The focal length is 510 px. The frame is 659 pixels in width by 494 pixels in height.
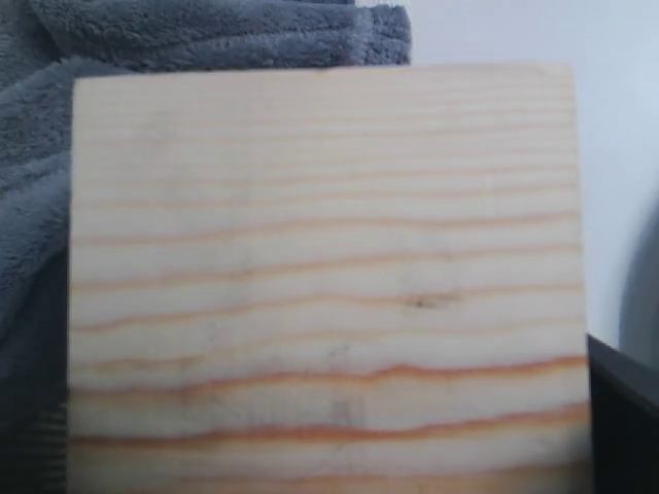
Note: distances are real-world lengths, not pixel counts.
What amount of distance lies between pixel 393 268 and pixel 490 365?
0.057 feet

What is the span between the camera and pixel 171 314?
0.07 m

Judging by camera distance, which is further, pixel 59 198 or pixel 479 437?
pixel 59 198

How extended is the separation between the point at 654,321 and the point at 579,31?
0.375 ft

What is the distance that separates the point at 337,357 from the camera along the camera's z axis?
0.210ft

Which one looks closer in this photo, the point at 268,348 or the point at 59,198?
the point at 268,348

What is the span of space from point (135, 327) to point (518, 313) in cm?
5.0

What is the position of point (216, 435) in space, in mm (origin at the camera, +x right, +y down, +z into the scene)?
(-14, 26, 62)

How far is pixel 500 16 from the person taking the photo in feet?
0.67

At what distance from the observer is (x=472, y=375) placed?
6.5 centimetres

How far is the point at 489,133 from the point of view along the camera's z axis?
0.07 m

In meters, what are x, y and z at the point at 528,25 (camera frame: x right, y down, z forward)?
(0.080, -0.079, 0.202)

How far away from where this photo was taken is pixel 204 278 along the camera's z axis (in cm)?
6.6

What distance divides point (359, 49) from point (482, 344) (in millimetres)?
154

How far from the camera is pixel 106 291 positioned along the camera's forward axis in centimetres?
6.7

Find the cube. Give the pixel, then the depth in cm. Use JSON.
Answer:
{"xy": [330, 268], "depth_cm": 6.6}

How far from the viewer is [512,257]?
68 millimetres
